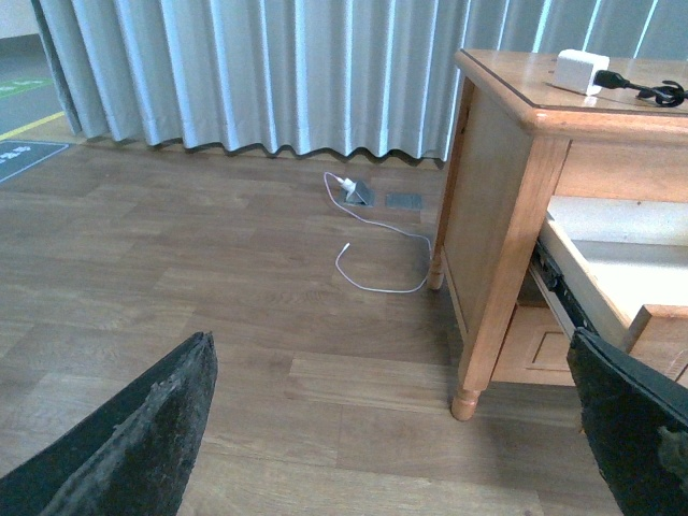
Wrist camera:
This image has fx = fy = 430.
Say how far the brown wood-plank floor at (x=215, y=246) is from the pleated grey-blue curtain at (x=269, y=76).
Close to 75.4 centimeters.
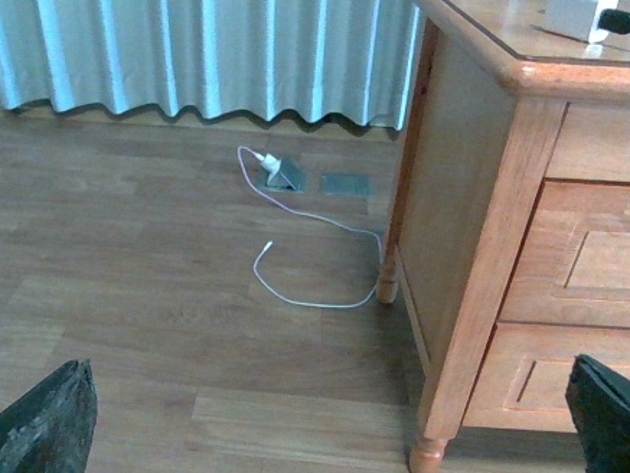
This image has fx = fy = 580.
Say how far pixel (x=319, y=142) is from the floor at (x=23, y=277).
Close to 92.2 centimeters.
